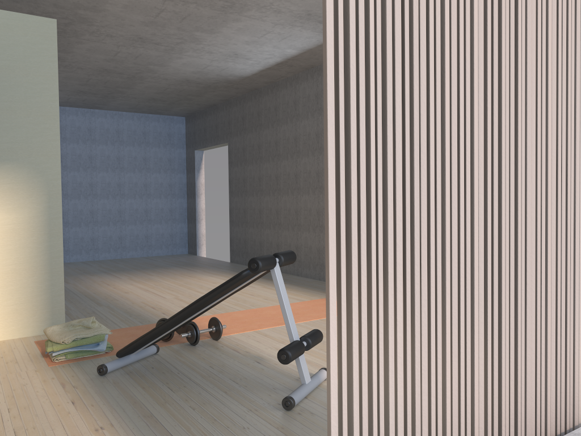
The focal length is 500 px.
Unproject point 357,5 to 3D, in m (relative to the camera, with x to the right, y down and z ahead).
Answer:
(0.15, -0.49, 1.17)

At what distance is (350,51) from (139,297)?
16.1 ft

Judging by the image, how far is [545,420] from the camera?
1.63 m

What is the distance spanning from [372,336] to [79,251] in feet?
29.1

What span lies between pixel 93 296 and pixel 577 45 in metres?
5.30

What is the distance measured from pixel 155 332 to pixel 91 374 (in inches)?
20.9

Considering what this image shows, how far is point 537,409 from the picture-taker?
5.22 feet

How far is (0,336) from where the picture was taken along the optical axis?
3.85 m

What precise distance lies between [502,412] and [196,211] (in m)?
8.75

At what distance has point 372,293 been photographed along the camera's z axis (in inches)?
46.8

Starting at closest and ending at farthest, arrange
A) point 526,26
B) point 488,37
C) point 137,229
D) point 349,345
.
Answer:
point 349,345, point 488,37, point 526,26, point 137,229

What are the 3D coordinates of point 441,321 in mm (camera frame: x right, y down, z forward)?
(408, 279, 1358)

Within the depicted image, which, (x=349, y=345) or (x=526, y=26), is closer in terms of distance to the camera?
(x=349, y=345)

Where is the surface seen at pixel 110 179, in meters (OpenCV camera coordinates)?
(-3.36, -0.71, 9.38)

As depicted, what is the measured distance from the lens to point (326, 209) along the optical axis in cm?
115

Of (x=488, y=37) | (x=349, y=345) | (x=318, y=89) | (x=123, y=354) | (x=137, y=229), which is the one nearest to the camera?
(x=349, y=345)

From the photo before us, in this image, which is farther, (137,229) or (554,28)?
(137,229)

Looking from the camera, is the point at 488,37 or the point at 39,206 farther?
the point at 39,206

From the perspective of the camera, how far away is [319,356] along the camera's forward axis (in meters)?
3.34

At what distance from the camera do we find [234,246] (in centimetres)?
854

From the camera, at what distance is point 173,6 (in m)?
4.44

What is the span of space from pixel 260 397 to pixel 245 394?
0.30ft

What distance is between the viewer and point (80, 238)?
9105 millimetres
